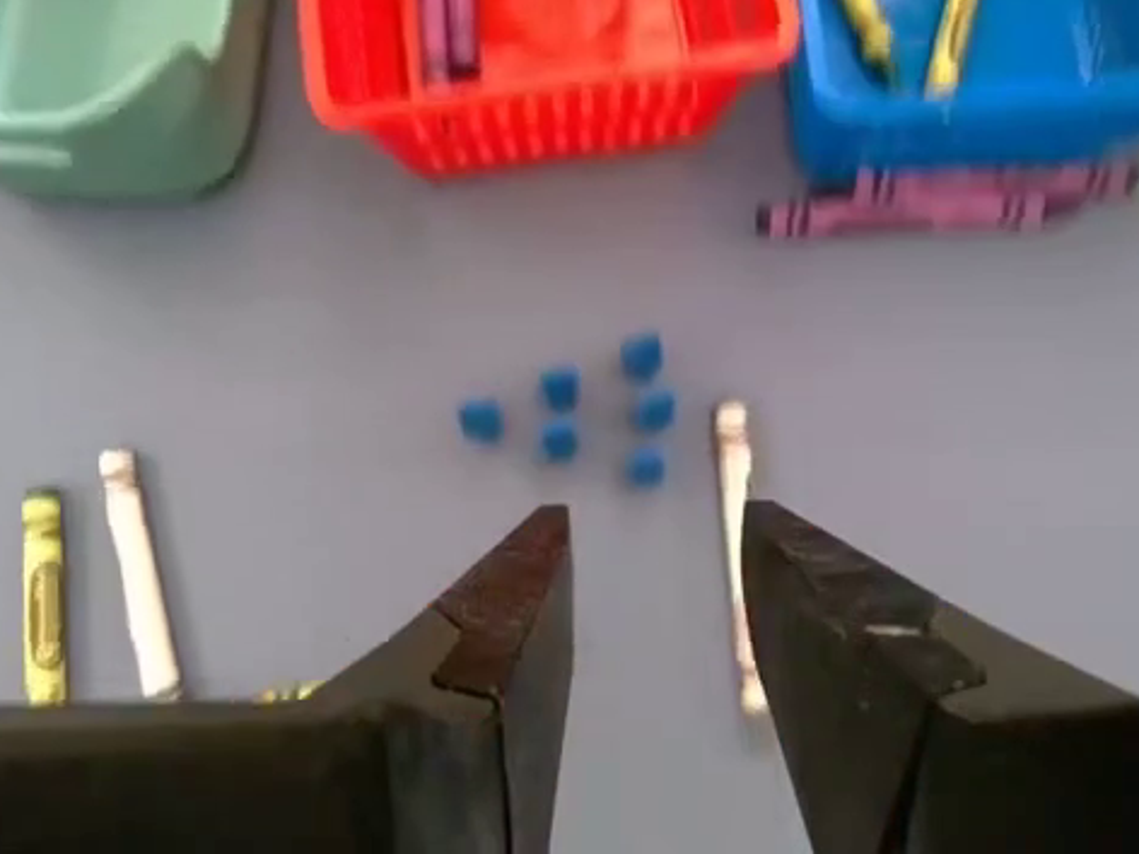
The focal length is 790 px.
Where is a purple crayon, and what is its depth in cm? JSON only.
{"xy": [944, 203], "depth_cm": 21.9}
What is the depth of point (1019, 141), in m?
0.199
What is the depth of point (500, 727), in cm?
6.1
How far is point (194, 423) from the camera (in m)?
0.222
